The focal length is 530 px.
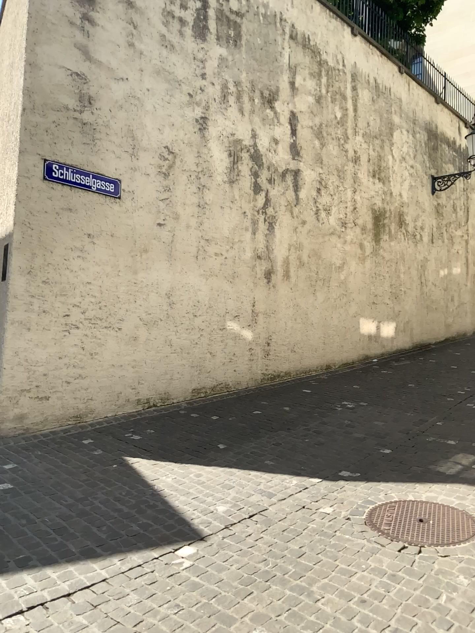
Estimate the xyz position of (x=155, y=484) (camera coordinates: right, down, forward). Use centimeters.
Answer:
(-64, 132, 408)

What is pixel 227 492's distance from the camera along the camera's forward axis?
405 cm

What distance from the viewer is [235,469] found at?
14.9ft

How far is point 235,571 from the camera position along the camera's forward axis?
9.45 feet

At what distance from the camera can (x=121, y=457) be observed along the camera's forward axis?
4.58 m

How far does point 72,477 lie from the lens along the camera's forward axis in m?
4.11

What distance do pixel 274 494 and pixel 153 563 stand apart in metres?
1.30

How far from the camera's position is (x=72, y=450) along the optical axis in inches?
186

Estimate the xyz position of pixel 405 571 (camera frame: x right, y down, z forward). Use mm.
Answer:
(921, 1413, 2906)

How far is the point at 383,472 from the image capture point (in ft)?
14.7

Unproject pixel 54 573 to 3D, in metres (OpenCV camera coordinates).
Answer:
(-0.99, 1.39, 2.84)

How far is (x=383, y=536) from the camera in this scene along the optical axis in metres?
3.30

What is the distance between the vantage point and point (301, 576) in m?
2.83

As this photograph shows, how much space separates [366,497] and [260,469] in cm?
98
